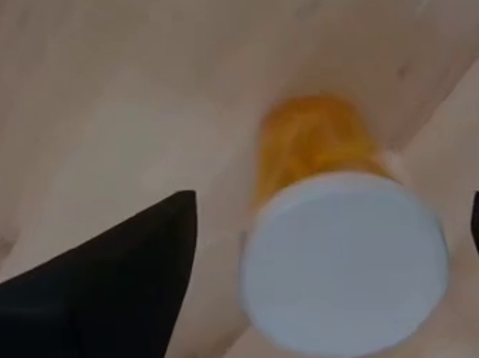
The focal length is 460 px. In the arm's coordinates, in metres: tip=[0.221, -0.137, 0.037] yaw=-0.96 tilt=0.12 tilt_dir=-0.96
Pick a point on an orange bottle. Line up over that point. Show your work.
Orange bottle: at (331, 235)
Going straight down, the gripper lands at: (342, 213)
Gap right in the picture ≈ -0.006 m
Gap up in the picture ≈ 0.004 m
Picture right, in the arm's axes = (cos(yaw), sin(yaw)) = (cos(-0.96), sin(-0.96)) = (0.574, -0.819)
Picture up, in the arm's axes = (-sin(yaw), cos(yaw)) = (0.819, 0.574)
Move = gap right · picture right + gap up · picture up = -0.006 · (0.574, -0.819) + 0.004 · (0.819, 0.574) = (0.000, 0.007) m
Goal = tip + move = (0.221, -0.137) + (0.000, 0.007) = (0.221, -0.130) m
Distance to move = √(0.000² + 0.007²) = 0.007 m
Lined up before moving (within 0.02 m)? 0.007 < 0.02, so yes
